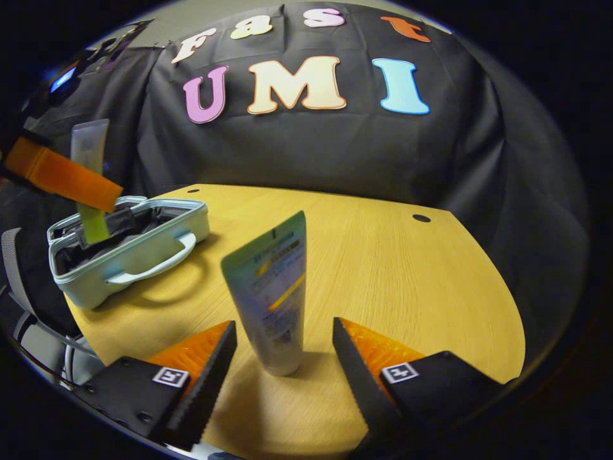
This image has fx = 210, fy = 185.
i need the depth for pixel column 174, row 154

~805 mm.

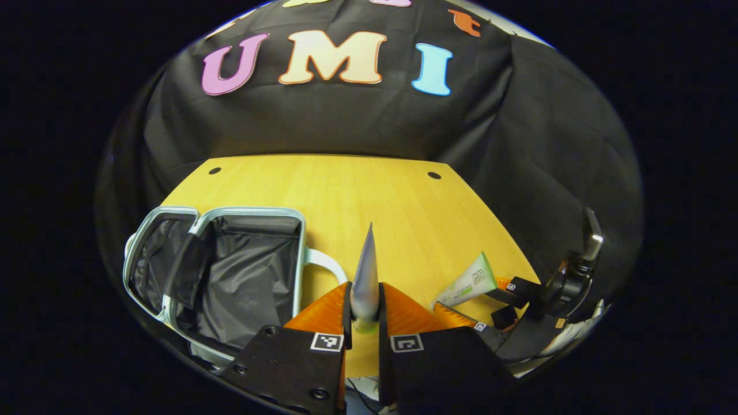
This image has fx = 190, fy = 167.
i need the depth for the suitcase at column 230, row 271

~245 mm.

